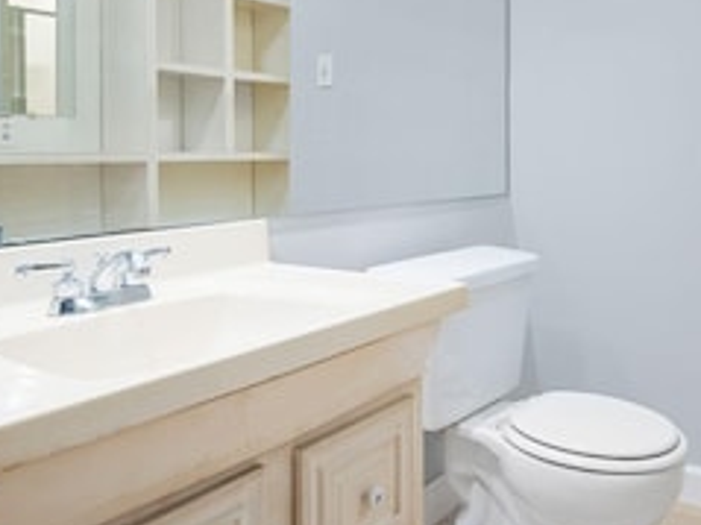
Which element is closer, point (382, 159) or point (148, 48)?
point (148, 48)

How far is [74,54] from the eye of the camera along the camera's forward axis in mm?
1361

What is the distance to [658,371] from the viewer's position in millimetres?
2221

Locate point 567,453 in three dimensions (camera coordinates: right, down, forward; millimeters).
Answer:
(442, 369, 1631)

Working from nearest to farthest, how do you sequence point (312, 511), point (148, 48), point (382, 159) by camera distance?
point (312, 511)
point (148, 48)
point (382, 159)

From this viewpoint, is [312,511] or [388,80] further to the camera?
[388,80]

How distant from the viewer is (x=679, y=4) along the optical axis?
201 cm

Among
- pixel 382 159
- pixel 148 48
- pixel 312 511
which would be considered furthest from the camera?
pixel 382 159

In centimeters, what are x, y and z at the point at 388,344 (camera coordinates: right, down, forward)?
(7, 12, 124)

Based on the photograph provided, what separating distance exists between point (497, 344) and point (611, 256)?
0.53 meters

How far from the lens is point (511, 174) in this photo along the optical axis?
7.87 feet

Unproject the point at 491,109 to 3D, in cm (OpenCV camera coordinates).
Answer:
(43, -46, 232)

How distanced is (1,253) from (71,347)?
0.21 meters

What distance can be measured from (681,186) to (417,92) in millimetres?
768

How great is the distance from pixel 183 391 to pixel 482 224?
5.01 feet

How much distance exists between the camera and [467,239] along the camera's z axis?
2232 millimetres

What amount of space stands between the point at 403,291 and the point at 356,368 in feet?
0.58

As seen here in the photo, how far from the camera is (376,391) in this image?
4.12 ft

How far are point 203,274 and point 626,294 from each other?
4.14 ft

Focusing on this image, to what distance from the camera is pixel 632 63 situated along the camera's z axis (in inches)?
83.6

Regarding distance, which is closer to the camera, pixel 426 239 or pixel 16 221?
pixel 16 221

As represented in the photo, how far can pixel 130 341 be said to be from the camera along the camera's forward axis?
127cm

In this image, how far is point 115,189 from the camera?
144cm
